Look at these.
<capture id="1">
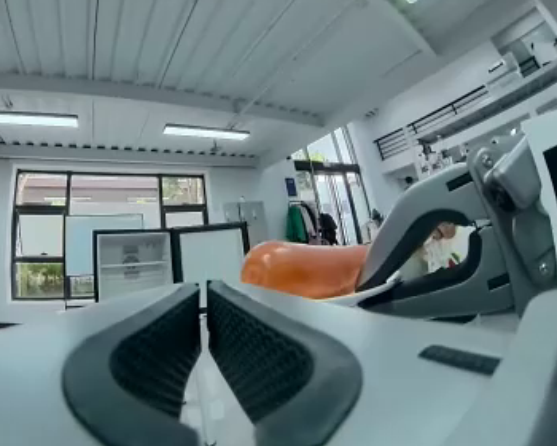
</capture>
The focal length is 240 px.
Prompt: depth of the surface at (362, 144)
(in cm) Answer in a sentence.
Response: Measured from the camera, the surface at (362, 144) is 851 centimetres away.

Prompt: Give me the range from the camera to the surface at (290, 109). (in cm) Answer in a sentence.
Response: The estimated depth of the surface at (290, 109) from the camera is 327 centimetres.

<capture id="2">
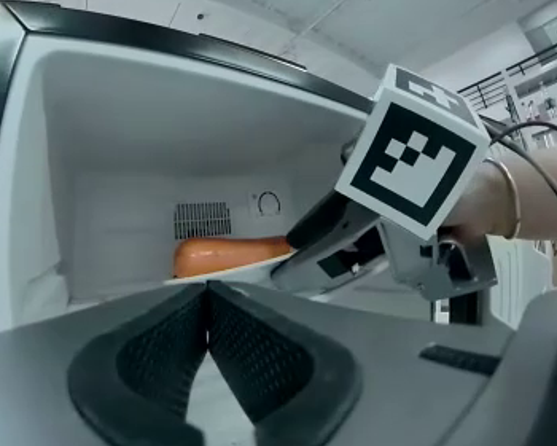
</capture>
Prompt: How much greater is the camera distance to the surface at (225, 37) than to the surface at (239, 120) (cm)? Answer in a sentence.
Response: The depth gap between the surface at (239, 120) and the farther surface at (225, 37) is 156 centimetres.

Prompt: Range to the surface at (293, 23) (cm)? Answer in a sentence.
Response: Looking through the camera, the surface at (293, 23) is about 174 centimetres away.

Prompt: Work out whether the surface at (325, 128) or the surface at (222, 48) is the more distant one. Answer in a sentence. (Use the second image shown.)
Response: Of the two, the surface at (325, 128) and the surface at (222, 48), the farther is the surface at (325, 128).

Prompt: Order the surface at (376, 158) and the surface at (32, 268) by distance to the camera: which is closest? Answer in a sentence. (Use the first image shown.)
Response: Depth-wise, of the surface at (376, 158) and the surface at (32, 268), the nearer is the surface at (32, 268).

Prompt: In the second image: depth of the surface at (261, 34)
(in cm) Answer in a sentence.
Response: The camera's distance to the surface at (261, 34) comes out to 165 centimetres.

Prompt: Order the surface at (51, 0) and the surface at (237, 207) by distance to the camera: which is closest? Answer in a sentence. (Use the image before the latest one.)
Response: Between the surface at (237, 207) and the surface at (51, 0), the nearer to the camera turns out to be the surface at (51, 0).

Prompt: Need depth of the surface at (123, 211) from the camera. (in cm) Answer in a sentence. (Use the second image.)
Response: The estimated depth of the surface at (123, 211) from the camera is 24 centimetres.

